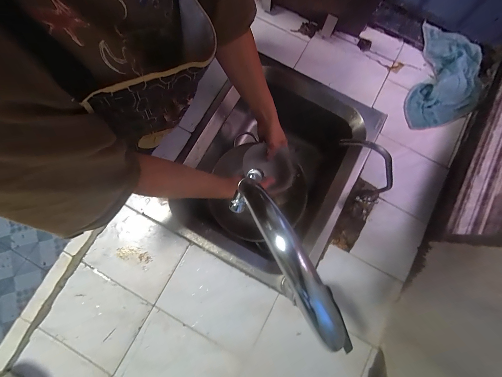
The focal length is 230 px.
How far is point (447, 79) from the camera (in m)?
0.56
